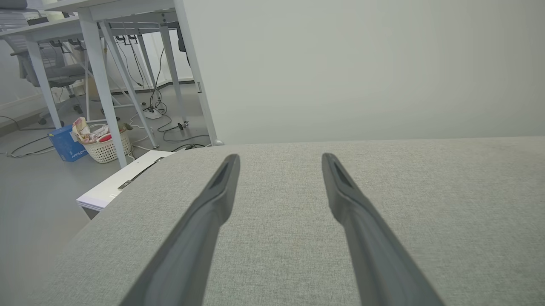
<question>Which of pixel (38, 140) or pixel (335, 230) is the shorter distance from the camera?</question>
<answer>pixel (335, 230)</answer>
<question>How far apart are pixel (335, 230) and pixel (283, 21) in real space, point to point? Measure in centimetres. Just the number.</question>
<answer>51.8</answer>
<question>For pixel (390, 129) and pixel (283, 21), whose distance to the camera is larger?</question>
<answer>pixel (390, 129)</answer>
<question>Pixel (259, 127) and pixel (390, 129): distance? Measure in centimetres. Just the number.</question>
<answer>41.0</answer>
<question>For this image, is pixel (307, 110) less than 40 centimeters away from the camera?</question>
<answer>no</answer>
<question>Report the depth value at pixel (151, 85). Measure in centimetres. Just the number.</question>
<answer>277.6</answer>
<question>Depth of pixel (259, 127) from the viewer? Measure in centimetres. Just the number.</question>
<answer>70.9</answer>
